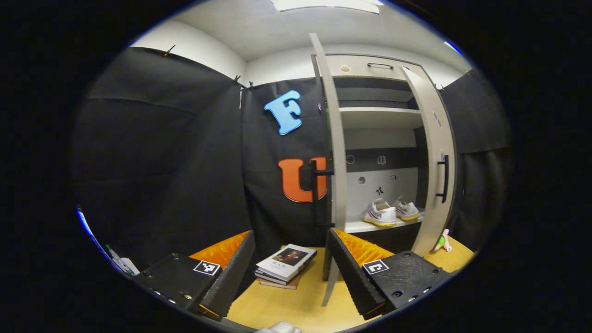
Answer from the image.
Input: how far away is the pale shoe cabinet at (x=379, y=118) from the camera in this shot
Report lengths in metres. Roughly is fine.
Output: 0.46
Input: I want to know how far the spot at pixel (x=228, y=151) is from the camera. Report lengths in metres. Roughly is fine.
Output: 0.81
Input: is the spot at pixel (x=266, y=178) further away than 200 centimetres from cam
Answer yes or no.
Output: No
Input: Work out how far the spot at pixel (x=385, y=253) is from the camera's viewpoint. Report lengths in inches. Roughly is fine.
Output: 3
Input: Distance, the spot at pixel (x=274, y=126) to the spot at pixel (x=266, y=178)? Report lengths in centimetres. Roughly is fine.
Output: 39
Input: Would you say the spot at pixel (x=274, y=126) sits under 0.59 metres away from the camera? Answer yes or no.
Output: No
